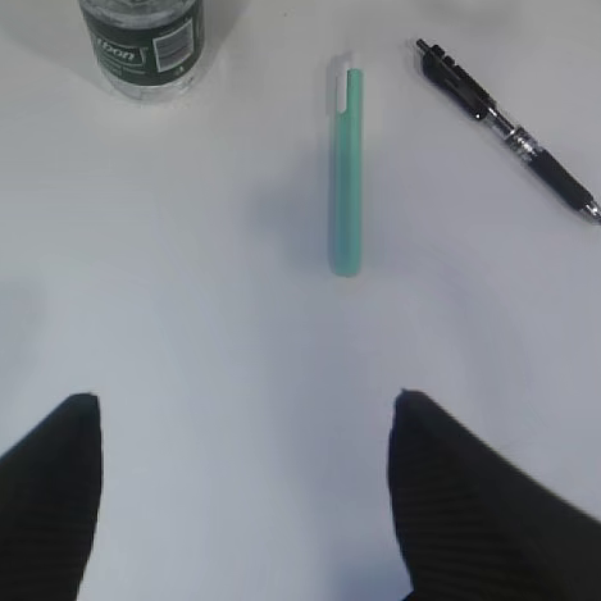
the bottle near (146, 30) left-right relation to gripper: left
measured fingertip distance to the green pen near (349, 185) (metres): 0.25
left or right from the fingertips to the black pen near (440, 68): right
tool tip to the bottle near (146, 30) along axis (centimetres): 20
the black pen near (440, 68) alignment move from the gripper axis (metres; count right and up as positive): [0.11, 0.05]
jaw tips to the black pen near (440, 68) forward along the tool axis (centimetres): 28
